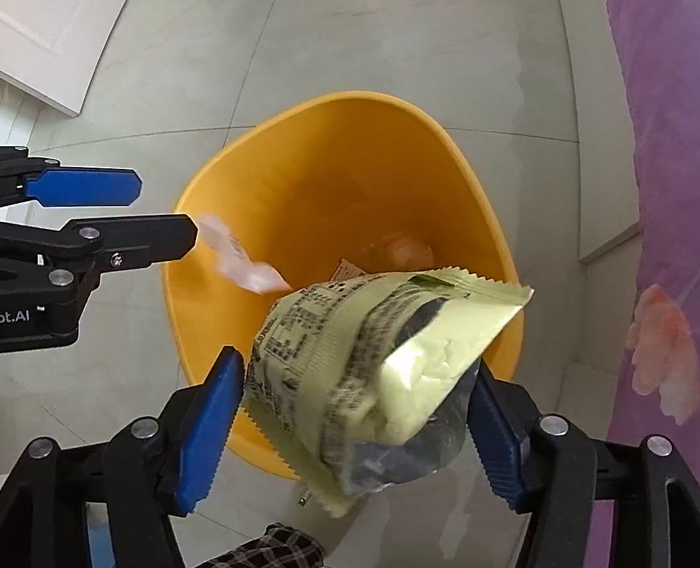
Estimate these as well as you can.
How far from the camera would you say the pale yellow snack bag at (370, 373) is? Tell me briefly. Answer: The distance from the camera to the pale yellow snack bag at (370, 373) is 3.6 inches.
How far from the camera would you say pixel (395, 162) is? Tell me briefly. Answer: The distance from the camera to pixel (395, 162) is 11.2 inches.
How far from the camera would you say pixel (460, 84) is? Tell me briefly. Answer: The distance from the camera to pixel (460, 84) is 23.4 inches.
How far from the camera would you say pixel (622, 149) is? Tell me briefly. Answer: The distance from the camera to pixel (622, 149) is 13.5 inches.
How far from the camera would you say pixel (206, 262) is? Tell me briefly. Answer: The distance from the camera to pixel (206, 262) is 11.5 inches.
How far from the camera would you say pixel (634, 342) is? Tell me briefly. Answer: The distance from the camera to pixel (634, 342) is 6.8 inches.
